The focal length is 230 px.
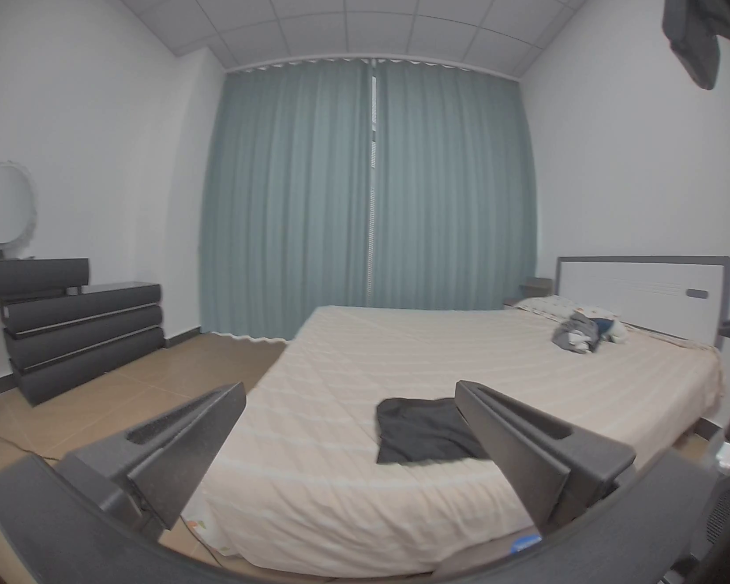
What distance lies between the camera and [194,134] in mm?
1478

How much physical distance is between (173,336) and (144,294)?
47.5 cm

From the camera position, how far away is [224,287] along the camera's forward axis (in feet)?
6.317

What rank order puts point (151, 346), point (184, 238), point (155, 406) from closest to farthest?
point (155, 406), point (151, 346), point (184, 238)

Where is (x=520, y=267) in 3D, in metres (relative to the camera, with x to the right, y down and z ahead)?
(1.536, -0.219, 2.014)

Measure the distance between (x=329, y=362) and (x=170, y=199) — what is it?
188.8 cm

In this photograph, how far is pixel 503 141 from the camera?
180.8 centimetres

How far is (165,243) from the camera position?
1428 millimetres

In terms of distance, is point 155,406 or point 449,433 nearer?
point 449,433

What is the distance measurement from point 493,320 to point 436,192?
117.8 cm

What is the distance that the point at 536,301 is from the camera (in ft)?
5.087

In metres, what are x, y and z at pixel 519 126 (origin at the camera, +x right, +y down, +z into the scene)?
(1.660, -1.682, 1.776)

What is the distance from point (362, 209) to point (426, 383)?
1.592 metres

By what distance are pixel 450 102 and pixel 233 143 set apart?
2.187m

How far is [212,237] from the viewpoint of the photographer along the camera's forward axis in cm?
185.9

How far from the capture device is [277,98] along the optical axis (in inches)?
66.57

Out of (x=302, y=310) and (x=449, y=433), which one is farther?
(x=302, y=310)

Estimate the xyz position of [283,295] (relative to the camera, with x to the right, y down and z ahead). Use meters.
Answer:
(-0.720, 0.034, 1.964)

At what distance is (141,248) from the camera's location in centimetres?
128.4

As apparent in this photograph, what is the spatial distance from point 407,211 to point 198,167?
6.583ft

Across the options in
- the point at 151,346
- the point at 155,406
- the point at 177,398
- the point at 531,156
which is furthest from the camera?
the point at 531,156

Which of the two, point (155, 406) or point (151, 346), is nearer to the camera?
point (155, 406)

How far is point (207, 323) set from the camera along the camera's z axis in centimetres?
196.1
